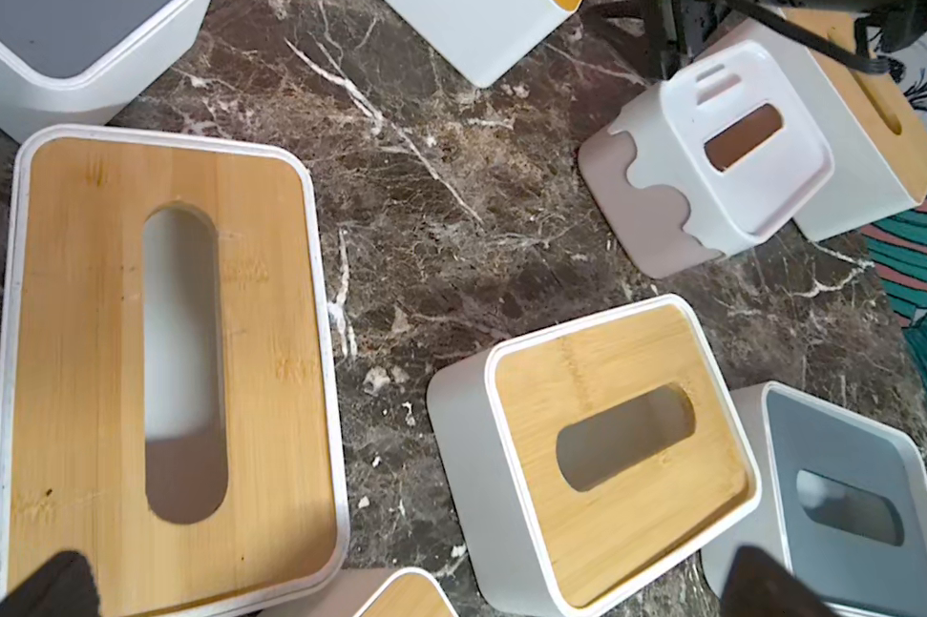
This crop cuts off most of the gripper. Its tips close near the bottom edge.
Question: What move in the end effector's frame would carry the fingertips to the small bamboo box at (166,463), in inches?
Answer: It's 4 inches to the left, 4 inches down and 5 inches forward.

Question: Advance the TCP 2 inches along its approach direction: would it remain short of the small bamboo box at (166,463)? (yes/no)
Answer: Yes

